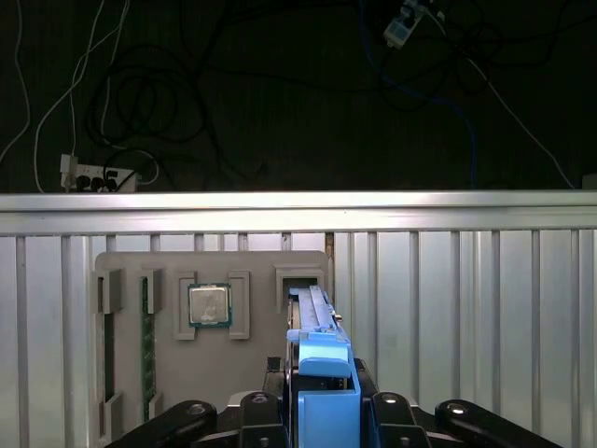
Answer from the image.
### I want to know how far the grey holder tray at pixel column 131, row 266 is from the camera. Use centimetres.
32.4 cm

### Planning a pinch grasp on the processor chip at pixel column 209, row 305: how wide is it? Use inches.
1.4 in

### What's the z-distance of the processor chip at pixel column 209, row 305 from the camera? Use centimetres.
31.6 cm

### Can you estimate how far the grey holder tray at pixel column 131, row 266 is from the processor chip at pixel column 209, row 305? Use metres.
0.079 m

